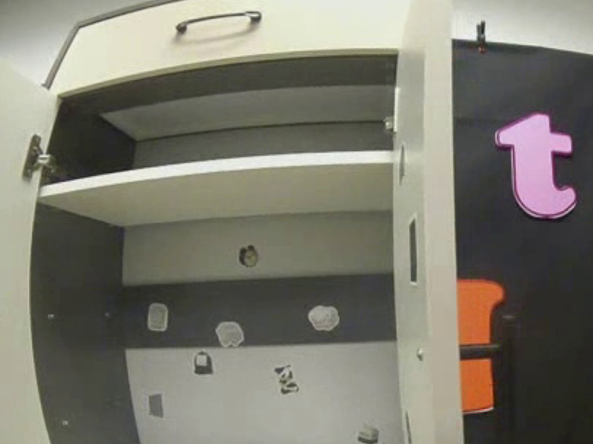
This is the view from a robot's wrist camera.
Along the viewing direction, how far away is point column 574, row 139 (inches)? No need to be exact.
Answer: I'd say 41 in.
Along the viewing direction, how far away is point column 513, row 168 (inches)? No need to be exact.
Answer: It's roughly 40 in from the lens.
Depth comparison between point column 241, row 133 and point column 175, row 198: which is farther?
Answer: My answer is point column 241, row 133.
